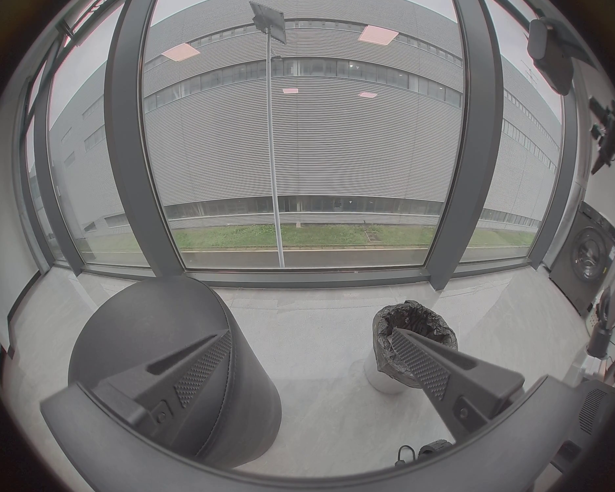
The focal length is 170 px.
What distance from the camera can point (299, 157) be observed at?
0.605 m

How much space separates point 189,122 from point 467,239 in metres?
1.290

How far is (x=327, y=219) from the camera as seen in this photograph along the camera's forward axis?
741 millimetres

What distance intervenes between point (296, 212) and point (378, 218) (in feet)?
1.220

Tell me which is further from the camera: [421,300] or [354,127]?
[421,300]

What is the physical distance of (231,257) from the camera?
2.743 feet

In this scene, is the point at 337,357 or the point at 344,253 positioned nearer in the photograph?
the point at 337,357

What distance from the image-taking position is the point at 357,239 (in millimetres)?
794

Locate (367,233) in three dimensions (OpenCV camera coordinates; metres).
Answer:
(0.281, -0.057, 0.779)

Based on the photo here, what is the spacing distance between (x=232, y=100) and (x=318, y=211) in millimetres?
562

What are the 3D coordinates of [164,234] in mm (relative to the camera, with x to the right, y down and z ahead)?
(-718, -60, 707)

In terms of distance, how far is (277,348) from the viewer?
57.2cm

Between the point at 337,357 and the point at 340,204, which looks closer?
the point at 337,357

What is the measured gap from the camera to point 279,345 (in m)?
0.586

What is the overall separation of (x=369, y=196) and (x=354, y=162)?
0.157 metres

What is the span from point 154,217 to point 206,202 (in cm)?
28.2

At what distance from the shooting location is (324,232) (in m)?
0.774

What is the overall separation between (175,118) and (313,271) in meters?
0.953

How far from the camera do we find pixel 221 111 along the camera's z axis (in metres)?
0.498

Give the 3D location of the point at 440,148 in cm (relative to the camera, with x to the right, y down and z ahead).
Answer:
(57.6, -42.8, 55.9)

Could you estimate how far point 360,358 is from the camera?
0.534 m
